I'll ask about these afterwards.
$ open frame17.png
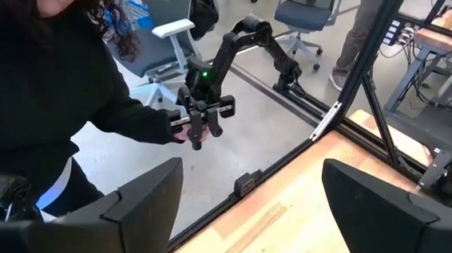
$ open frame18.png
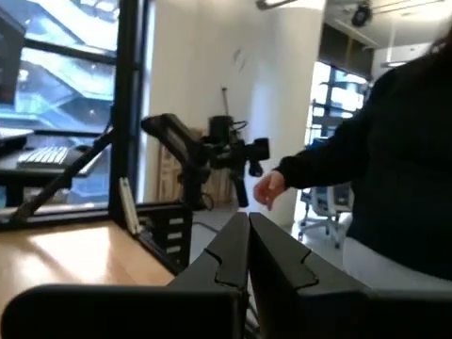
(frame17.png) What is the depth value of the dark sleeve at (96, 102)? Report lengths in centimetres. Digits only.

60.2

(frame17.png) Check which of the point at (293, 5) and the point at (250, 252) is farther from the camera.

point at (293, 5)

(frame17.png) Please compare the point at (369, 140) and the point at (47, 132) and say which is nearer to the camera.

point at (47, 132)

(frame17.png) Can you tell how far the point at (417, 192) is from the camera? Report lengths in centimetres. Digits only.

73.2

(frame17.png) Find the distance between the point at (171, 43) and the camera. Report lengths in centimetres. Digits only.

174.9

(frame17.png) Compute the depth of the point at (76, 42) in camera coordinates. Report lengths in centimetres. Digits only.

50.6

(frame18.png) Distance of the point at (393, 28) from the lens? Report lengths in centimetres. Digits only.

447.7

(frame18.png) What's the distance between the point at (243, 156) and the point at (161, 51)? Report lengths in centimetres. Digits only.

304.4

